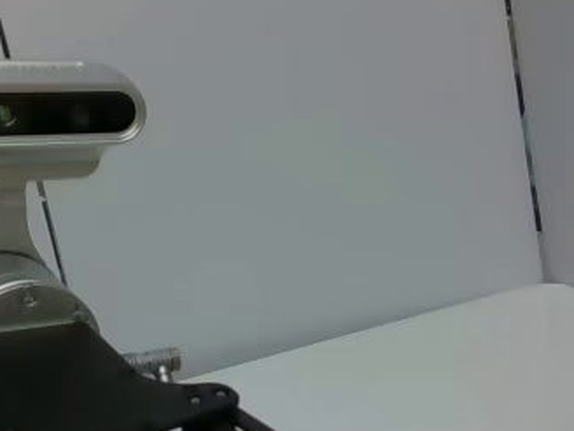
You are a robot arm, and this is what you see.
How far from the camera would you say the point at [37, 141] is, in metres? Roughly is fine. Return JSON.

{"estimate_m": 0.36}

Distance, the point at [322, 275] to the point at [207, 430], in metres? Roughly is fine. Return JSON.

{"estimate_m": 0.57}

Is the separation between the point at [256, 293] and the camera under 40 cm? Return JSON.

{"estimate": false}

